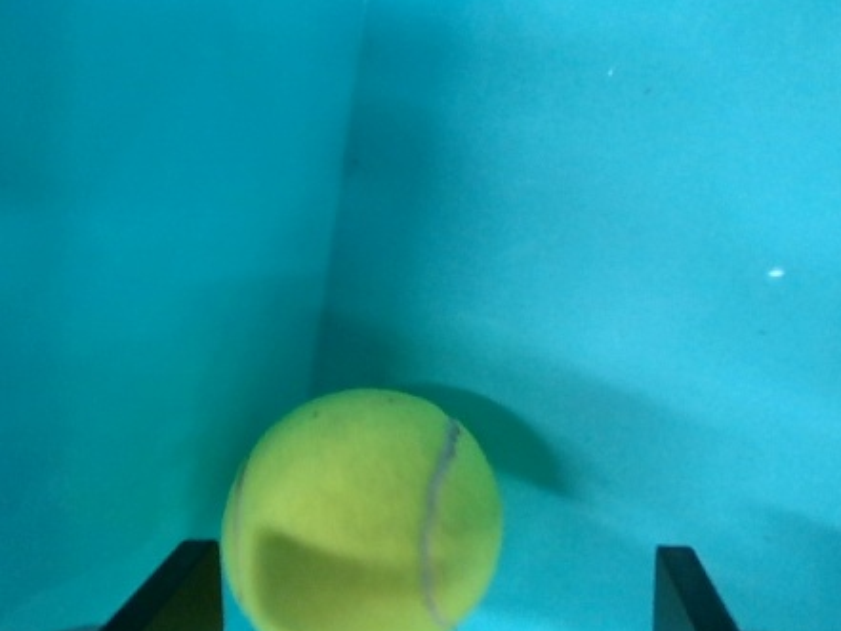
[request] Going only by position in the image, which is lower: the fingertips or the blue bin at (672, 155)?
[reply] The fingertips
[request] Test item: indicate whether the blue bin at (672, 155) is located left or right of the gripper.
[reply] Right
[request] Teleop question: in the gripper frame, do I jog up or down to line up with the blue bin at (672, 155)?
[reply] Up
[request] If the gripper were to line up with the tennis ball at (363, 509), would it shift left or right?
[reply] Left
